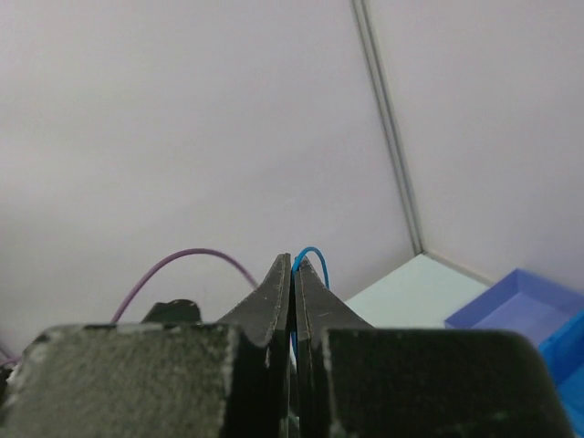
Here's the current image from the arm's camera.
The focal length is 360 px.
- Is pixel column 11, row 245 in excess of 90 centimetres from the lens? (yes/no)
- No.
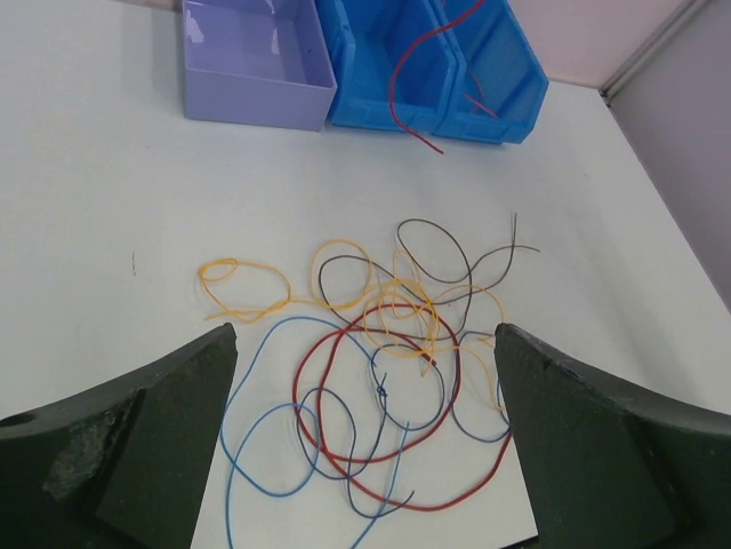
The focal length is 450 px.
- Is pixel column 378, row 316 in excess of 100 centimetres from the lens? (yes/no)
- No.
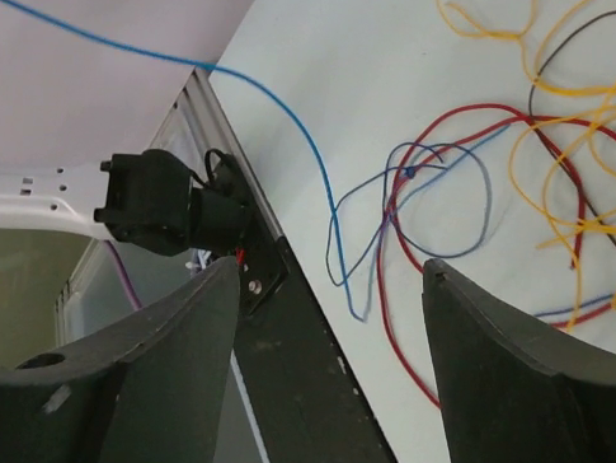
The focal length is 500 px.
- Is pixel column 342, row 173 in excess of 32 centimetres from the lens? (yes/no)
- Yes.
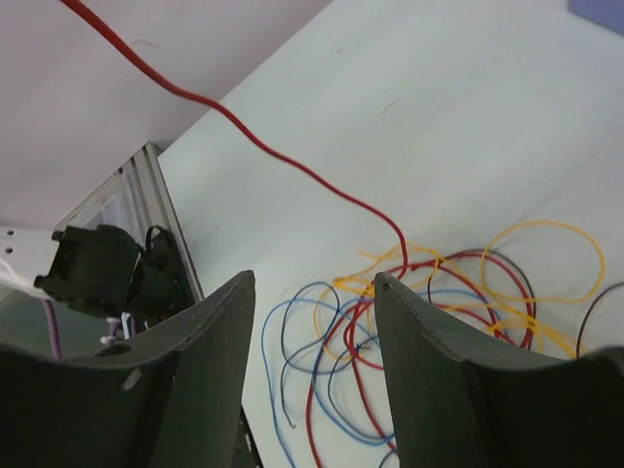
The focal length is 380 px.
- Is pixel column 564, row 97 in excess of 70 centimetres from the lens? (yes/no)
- No.
